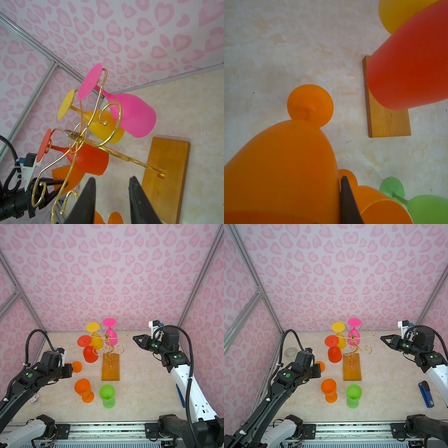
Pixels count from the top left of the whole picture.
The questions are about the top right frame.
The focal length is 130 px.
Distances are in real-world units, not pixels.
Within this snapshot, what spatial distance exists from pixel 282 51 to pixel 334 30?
0.521 ft

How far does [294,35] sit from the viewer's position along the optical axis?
0.33 meters

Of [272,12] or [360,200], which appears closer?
[360,200]

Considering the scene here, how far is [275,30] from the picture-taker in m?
0.32

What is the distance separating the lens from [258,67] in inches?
11.59

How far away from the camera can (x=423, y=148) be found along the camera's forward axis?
36.8cm

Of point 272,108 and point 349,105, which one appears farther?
point 349,105

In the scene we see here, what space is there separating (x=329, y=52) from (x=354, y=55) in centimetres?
7.3

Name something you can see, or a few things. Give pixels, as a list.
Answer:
- wine glass [280,174]

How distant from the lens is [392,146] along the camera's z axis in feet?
1.12

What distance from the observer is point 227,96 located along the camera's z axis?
0.27 meters

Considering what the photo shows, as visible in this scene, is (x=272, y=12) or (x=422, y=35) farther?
(x=272, y=12)

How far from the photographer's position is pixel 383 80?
13.0 cm

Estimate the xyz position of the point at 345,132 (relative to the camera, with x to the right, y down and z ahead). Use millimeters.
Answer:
(24, 50, 318)

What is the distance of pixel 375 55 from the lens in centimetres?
14.3

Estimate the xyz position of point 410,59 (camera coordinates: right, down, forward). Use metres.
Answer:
(0.061, -0.040, 0.102)

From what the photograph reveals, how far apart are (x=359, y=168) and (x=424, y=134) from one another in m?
0.23

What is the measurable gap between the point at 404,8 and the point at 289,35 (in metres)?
0.28
